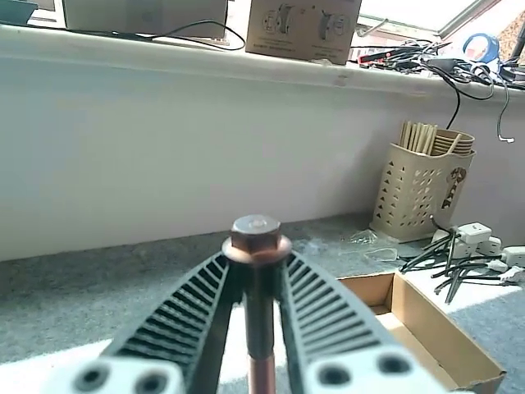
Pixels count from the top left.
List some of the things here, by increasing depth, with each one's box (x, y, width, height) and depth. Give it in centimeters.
- open cardboard box: [340, 273, 166, 121]; 37.4 cm
- black cable: [431, 263, 56, 15]; 55.9 cm
- brown cardboard box: [246, 0, 115, 65]; 56.6 cm
- white power adapter: [501, 246, 24, 21]; 58.2 cm
- white power adapter: [458, 222, 33, 23]; 59.4 cm
- beige plastic utensil holder: [370, 144, 106, 98]; 59.6 cm
- white power adapter: [476, 236, 26, 20]; 62.0 cm
- clear plastic bag: [349, 229, 29, 16]; 63.2 cm
- blue tape roll: [463, 33, 37, 30]; 76.4 cm

